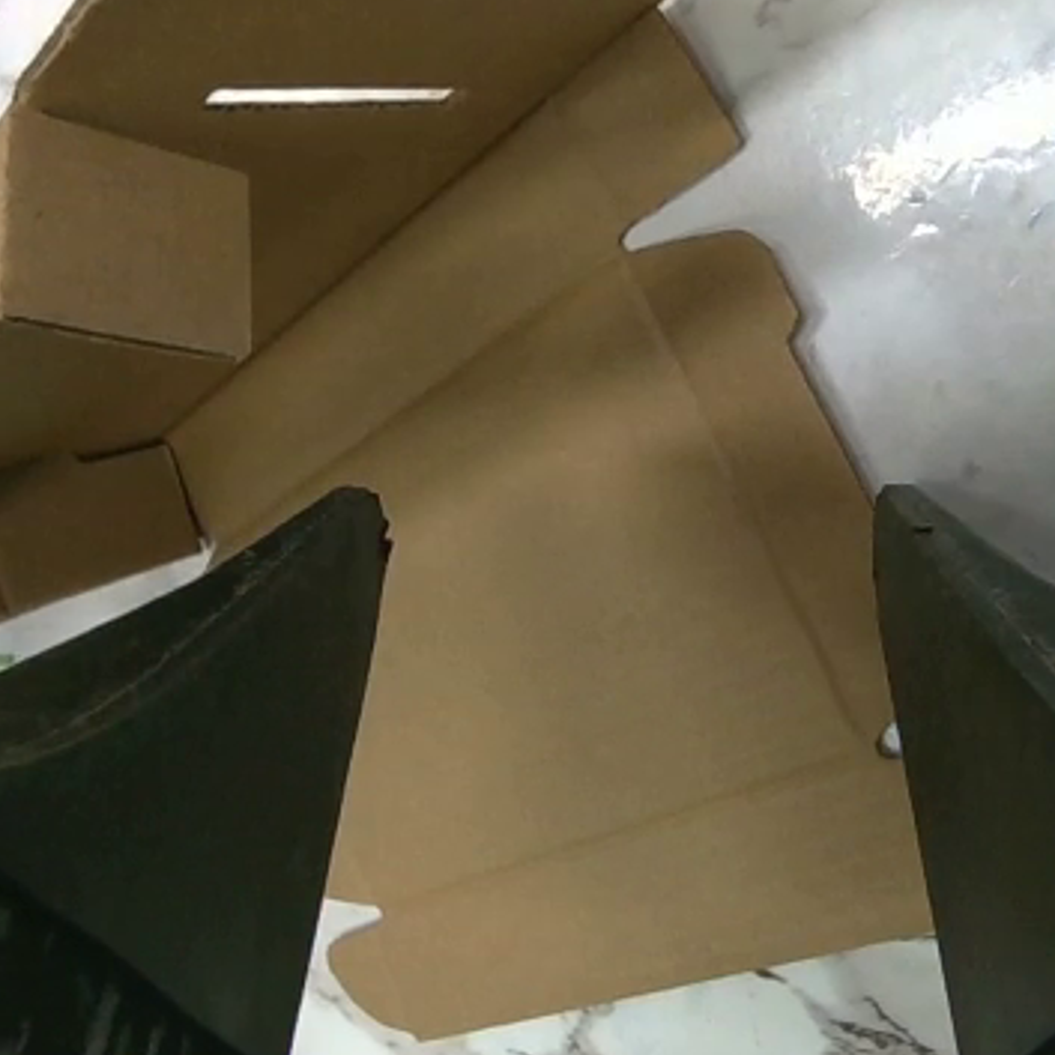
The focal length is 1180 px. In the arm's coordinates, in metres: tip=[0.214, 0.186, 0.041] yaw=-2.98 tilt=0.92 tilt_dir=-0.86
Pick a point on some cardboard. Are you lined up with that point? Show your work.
Cardboard: pixel (626, 790)
Where the gripper would land, going straight down: (735, 479)
Offset right in the image ≈ -0.022 m
Offset up in the image ≈ -0.055 m
Image right, in the arm's axes = (cos(yaw), sin(yaw)) = (cos(-2.98), sin(-2.98)) = (-0.987, -0.161)
Image up, in the arm's axes = (-sin(yaw), cos(yaw)) = (0.161, -0.987)
Move = offset right × image right + offset up × image up = -0.022 × (-0.987, -0.161) + (-0.055) × (0.161, -0.987) = (0.013, 0.058) m
New position = tip + move = (0.214, 0.186) + (0.013, 0.058) = (0.227, 0.244) m
Distance to move = √(0.013² + 0.058²) = 0.059 m
Lined up (within 0.02 m)? 0.059 ≥ 0.02, so no
